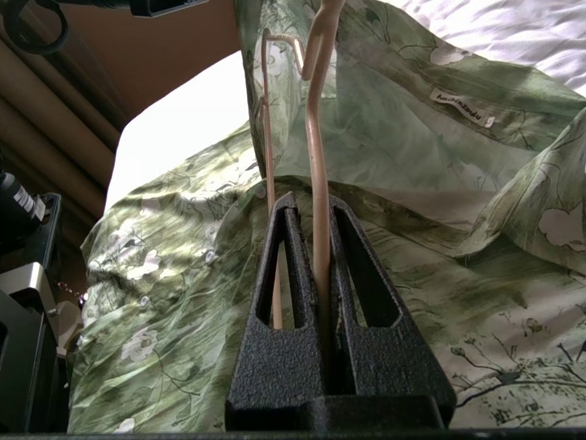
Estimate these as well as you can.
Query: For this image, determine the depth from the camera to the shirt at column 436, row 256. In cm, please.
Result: 33.2
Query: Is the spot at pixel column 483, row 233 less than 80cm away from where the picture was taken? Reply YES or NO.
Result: YES
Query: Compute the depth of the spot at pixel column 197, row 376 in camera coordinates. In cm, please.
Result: 36.5
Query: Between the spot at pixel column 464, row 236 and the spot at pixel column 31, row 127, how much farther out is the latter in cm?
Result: 109.7
